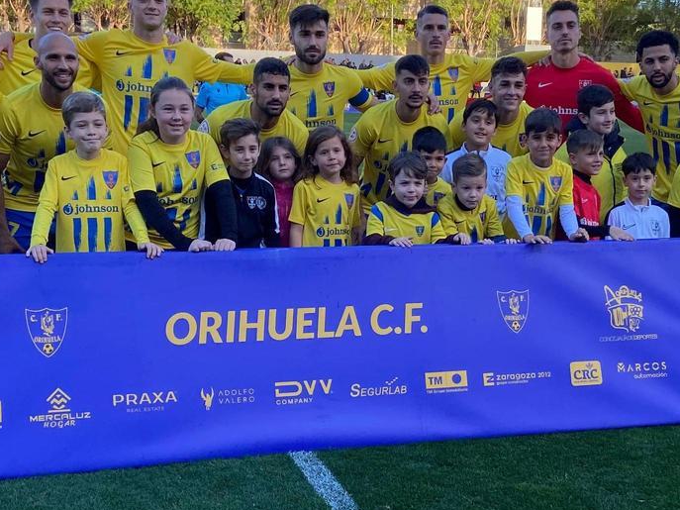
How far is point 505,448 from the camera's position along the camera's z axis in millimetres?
4351

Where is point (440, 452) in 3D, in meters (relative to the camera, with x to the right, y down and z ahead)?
(0.50, 0.96, 4.30)

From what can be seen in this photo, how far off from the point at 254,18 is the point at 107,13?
30.7ft

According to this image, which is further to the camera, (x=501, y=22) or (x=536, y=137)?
(x=501, y=22)

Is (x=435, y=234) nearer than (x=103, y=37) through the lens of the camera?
Yes

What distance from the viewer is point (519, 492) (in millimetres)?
3894

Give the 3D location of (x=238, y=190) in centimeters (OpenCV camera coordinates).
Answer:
(-56, -36, 492)

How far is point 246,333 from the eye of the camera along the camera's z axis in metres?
4.11

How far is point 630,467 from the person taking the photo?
13.5ft

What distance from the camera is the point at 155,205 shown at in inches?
178

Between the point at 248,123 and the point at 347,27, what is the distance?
56.6 m

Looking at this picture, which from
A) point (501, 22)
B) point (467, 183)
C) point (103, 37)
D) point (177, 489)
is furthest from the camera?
point (501, 22)

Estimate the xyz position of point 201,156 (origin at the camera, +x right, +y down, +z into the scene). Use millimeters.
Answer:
(-734, -522, 4722)

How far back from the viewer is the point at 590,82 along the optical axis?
6.16m

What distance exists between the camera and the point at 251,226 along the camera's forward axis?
16.1ft

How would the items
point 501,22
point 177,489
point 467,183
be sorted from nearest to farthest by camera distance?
point 177,489 → point 467,183 → point 501,22

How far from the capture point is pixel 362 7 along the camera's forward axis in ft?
194

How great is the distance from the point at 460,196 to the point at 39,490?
256 centimetres

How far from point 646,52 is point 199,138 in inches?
119

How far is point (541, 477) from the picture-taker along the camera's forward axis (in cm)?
403

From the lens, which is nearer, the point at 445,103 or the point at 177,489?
the point at 177,489

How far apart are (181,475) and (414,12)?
62.2 meters

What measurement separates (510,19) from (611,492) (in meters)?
63.7
